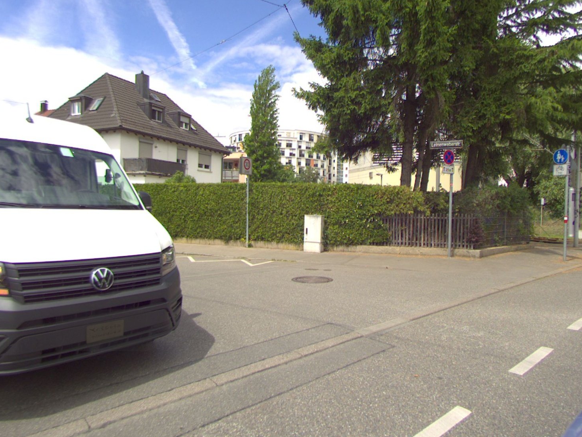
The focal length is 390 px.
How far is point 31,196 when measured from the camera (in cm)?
357

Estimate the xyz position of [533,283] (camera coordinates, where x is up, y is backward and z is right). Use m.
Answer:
(-1.23, -7.91, 4.80)

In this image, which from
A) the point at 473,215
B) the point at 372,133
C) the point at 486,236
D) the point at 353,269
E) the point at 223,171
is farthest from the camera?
the point at 223,171

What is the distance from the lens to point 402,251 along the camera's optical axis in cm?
1206

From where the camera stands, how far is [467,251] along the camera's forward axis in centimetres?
1123

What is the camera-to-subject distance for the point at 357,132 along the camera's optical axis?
13800mm

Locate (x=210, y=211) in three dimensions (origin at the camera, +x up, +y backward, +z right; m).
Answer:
(0.26, -15.01, -3.07)

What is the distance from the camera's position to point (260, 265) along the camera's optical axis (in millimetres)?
10090

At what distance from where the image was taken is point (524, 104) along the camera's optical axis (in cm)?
1351

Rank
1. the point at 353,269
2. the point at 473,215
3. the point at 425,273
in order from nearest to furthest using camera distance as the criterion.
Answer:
the point at 425,273, the point at 353,269, the point at 473,215

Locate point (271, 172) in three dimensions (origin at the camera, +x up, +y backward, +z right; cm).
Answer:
(557, -4963, -249)

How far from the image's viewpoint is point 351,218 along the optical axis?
41.4ft

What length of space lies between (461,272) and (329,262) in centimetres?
334

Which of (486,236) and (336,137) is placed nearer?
(486,236)

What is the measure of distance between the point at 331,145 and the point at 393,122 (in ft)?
8.36

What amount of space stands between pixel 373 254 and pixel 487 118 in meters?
5.04

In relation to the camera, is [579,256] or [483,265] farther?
[579,256]

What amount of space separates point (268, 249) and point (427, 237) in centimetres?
511

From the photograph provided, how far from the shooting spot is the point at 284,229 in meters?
13.7

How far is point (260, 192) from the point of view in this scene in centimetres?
1403

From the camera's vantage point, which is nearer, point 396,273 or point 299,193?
point 396,273

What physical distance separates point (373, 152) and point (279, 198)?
446cm

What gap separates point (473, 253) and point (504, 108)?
418 cm
